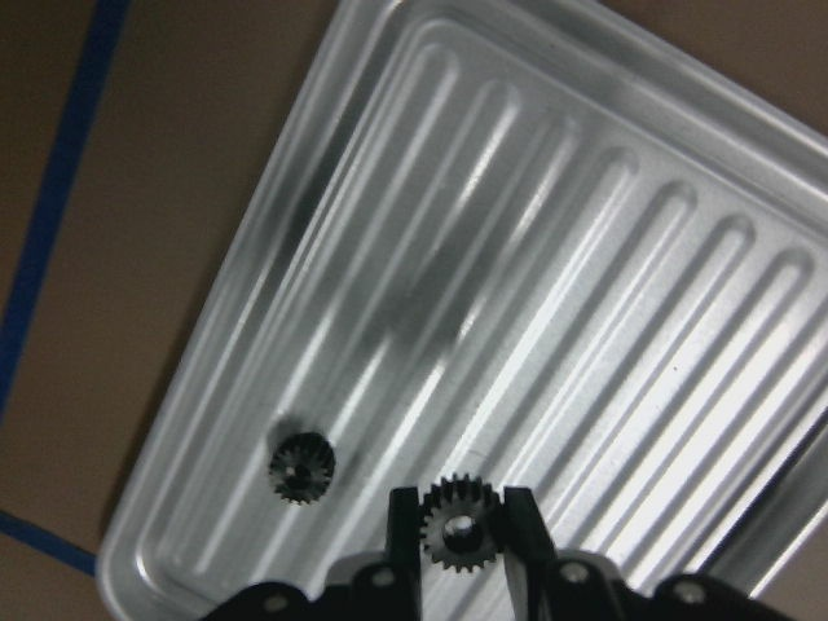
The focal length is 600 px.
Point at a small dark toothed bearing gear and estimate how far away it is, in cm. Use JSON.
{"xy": [303, 462], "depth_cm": 19.8}
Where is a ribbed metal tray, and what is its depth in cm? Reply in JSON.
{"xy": [527, 259], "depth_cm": 18.8}
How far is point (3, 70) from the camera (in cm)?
19.2
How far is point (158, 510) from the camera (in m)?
0.223
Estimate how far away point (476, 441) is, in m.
0.204
